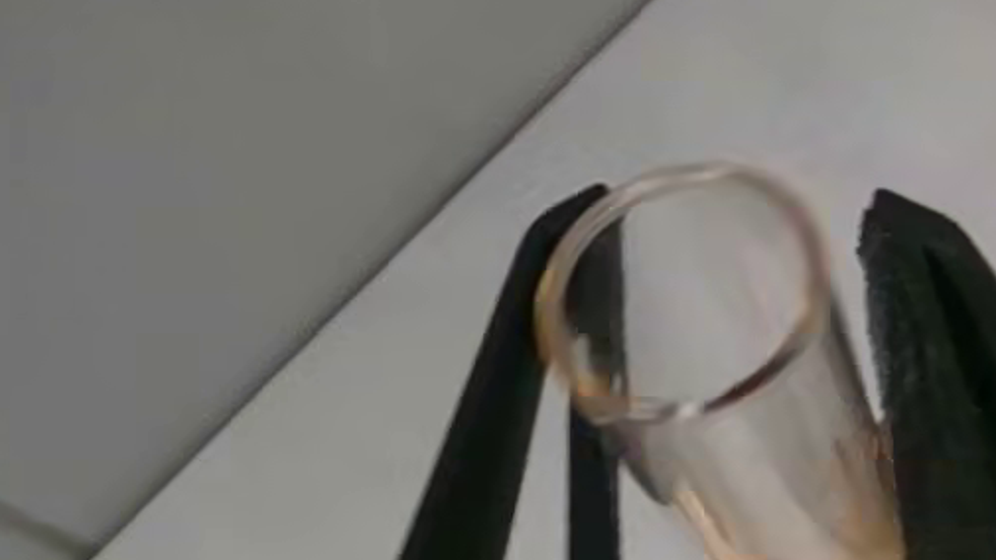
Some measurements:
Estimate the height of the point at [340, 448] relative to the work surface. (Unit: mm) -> 0 millimeters.
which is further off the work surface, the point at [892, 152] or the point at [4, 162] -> The point at [4, 162].
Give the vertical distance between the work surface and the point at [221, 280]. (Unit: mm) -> 38 millimeters.
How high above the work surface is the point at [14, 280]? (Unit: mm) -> 78 millimeters.
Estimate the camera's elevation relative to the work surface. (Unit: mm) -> 250 millimeters.
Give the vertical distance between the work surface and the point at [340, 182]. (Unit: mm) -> 35 millimeters.
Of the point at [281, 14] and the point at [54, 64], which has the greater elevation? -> The point at [54, 64].
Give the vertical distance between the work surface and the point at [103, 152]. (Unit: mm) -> 86 millimeters.
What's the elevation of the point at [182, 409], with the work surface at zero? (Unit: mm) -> 17 millimeters.
